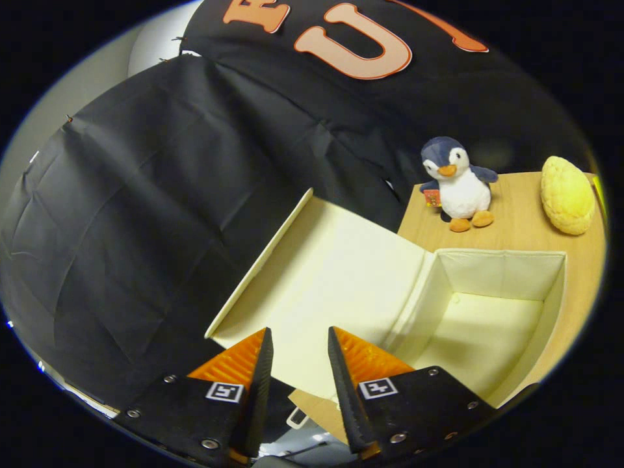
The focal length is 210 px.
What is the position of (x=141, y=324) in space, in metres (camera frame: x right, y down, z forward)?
(-0.644, 0.391, 0.542)

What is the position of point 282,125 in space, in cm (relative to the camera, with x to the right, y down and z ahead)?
(-12.1, -55.2, 82.0)

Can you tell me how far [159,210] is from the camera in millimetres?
636

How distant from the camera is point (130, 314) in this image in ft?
1.748

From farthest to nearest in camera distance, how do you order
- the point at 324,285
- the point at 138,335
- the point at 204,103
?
the point at 204,103, the point at 138,335, the point at 324,285

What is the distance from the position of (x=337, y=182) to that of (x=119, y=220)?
0.910 metres

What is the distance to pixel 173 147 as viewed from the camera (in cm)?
67.3

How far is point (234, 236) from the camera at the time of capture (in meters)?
0.739

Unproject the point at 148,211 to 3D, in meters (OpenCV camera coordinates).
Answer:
(-0.602, -0.104, 0.619)

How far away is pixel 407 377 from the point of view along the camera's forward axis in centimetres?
6.4

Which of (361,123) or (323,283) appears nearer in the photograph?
(323,283)

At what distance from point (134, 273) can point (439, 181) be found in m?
1.014

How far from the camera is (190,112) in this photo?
702 mm

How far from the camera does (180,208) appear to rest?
2.192 feet

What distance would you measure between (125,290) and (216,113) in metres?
0.929

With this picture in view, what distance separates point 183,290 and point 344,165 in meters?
0.865

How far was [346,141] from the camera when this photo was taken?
2.765 feet

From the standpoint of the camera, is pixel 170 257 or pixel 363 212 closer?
pixel 170 257

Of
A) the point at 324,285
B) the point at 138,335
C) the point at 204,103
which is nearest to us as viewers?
the point at 324,285

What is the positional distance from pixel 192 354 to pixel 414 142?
1.271m

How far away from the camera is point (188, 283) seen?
65.4 centimetres

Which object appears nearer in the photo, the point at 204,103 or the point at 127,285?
the point at 127,285

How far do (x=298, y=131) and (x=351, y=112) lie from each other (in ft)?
0.833
